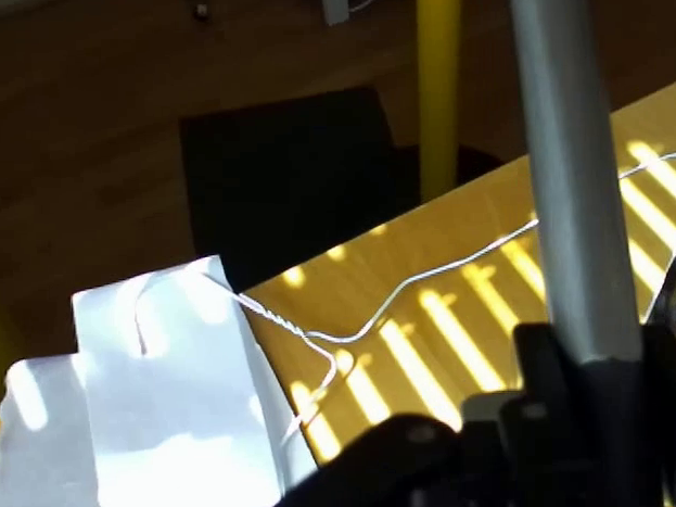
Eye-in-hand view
Now determine: pixel [408, 116] or the dark grey rod-like handle at [573, 131], which is farther from the camera?
Pixel [408, 116] is further.
i need the depth for pixel [111, 294]
Report lengths in centimetres.
43.5 centimeters or so.
Given pixel [469, 43] and pixel [136, 244], return the one closer to the camera.
Pixel [136, 244], I think.
Depth to pixel [119, 227], please. Report lengths in centimetres.
Estimated at 153.8 centimeters.
For pixel [647, 248] and pixel [596, 327], whose distance to the camera is larger?
Pixel [647, 248] lies farther out.
